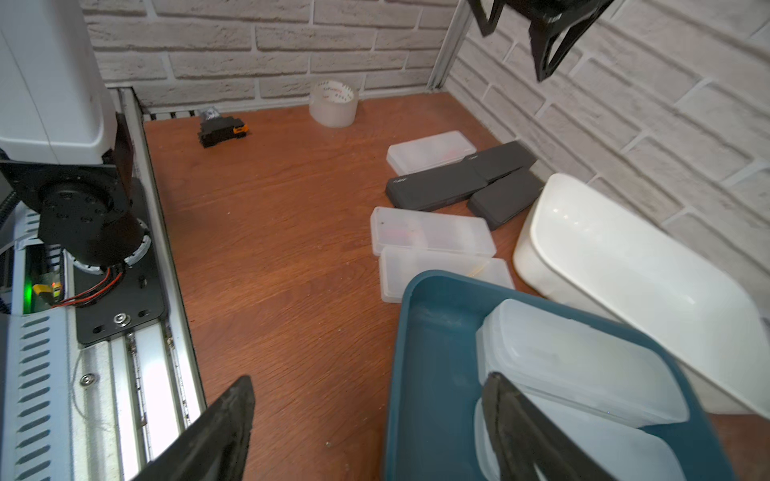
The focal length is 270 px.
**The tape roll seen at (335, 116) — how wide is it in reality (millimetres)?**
89 millimetres.

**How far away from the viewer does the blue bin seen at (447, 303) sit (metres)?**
0.344 metres.

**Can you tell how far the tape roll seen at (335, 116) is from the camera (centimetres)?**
52.8 centimetres.

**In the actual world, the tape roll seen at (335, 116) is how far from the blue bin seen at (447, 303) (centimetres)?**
38.8 centimetres.

